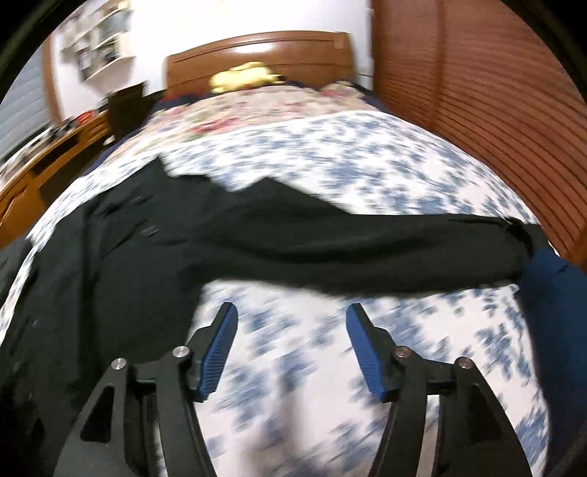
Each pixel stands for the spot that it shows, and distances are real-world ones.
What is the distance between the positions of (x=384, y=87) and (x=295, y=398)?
53.81 inches

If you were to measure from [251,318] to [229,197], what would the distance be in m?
0.210

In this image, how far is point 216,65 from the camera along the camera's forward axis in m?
1.194

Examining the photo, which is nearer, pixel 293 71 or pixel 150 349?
pixel 150 349

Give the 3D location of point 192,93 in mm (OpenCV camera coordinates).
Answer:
(-789, -1165, 1294)

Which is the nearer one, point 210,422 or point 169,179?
point 210,422

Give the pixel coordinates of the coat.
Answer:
(257, 242)

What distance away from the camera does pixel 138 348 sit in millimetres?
183

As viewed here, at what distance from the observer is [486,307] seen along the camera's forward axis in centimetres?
17.6

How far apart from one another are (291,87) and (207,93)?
621 mm

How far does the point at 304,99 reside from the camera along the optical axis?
39.89 inches

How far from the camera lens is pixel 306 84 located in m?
1.307

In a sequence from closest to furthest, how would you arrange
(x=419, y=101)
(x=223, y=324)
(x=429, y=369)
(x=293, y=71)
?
(x=429, y=369) → (x=223, y=324) → (x=419, y=101) → (x=293, y=71)

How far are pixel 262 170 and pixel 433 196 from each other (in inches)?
12.72

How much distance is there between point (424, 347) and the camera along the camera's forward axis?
17.1 centimetres

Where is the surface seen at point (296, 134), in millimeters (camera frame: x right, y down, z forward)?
(1, -287, 529)

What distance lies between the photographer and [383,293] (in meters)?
0.219

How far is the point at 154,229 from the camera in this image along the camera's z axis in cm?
32.6
